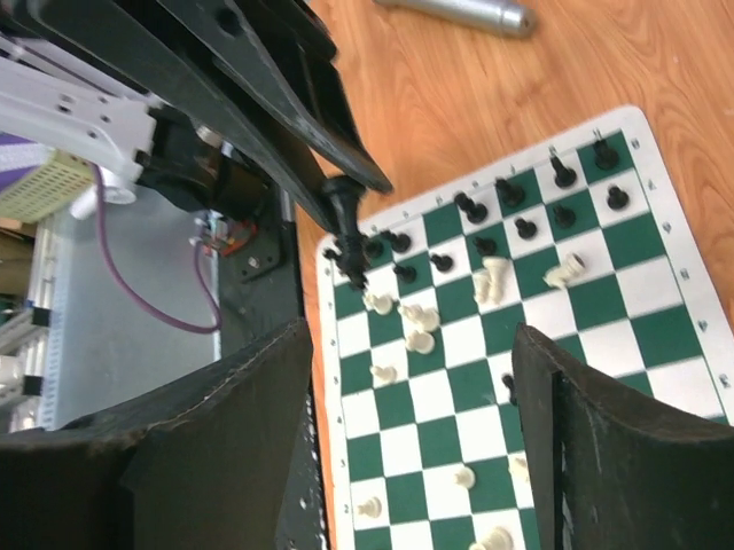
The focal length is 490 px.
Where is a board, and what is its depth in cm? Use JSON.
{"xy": [635, 317], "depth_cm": 34.6}
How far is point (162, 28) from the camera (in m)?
0.17
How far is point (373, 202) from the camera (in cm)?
50.1
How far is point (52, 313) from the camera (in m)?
0.78
